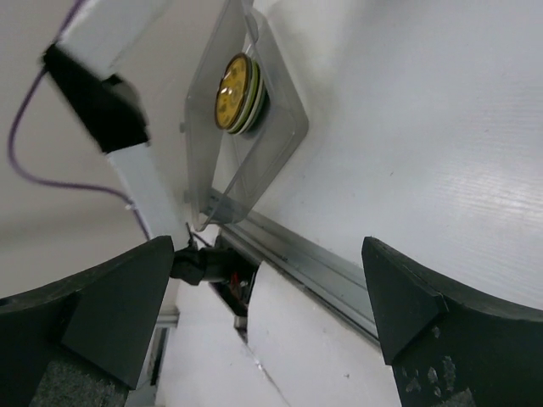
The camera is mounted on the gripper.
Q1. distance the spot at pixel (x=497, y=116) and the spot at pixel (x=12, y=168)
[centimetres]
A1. I get 84.1cm.

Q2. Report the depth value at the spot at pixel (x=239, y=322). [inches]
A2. 23.6in or so.

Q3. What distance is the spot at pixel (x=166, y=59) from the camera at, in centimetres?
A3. Somewhere near 78.8cm.

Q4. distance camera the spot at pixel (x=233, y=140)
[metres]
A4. Roughly 0.753m.

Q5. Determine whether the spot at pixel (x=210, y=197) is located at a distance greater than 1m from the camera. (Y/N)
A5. N

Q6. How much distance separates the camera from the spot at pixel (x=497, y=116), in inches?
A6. That's 10.5in.

